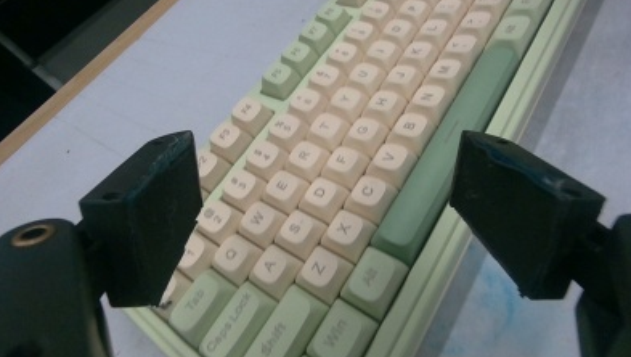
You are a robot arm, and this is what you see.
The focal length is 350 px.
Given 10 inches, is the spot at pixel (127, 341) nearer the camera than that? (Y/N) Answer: Y
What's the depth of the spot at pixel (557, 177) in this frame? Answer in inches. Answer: 3 inches
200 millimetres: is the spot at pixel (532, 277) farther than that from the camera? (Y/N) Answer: N
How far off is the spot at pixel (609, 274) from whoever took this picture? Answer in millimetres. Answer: 63 millimetres
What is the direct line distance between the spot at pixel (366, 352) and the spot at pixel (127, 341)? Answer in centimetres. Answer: 13 centimetres
